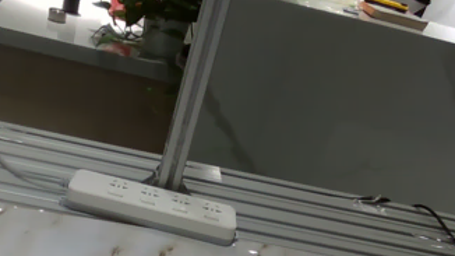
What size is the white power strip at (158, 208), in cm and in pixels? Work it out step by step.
True size: about 21.8 cm
Edges: (69, 187), (235, 227)
Apparent size = sqrt((235 - 69)^2 + (227 - 187)^2) = 171 px
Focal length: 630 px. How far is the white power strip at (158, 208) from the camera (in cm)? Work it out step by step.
Distance from the camera = focal length * true size / apparent size = 630 * 21.8 / 171 = 80.3 cm
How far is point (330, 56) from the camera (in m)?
1.874
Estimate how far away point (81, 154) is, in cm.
96.7
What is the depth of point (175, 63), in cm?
210.8
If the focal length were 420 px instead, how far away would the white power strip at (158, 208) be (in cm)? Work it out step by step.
Distance from the camera = focal length * true size / apparent size = 420 * 21.8 / 171 = 53.5 cm
